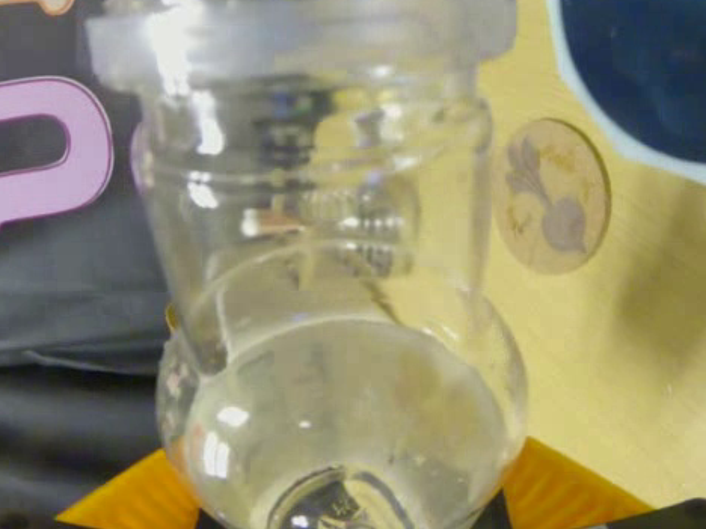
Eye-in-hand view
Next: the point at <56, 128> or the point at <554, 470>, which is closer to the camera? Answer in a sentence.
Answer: That's the point at <554, 470>.
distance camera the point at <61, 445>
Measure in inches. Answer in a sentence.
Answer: Its depth is about 27.4in.
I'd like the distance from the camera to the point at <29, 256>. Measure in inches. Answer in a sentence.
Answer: I'd estimate 25.3in.
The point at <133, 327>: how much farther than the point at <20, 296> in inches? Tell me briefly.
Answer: By about 4.0in.
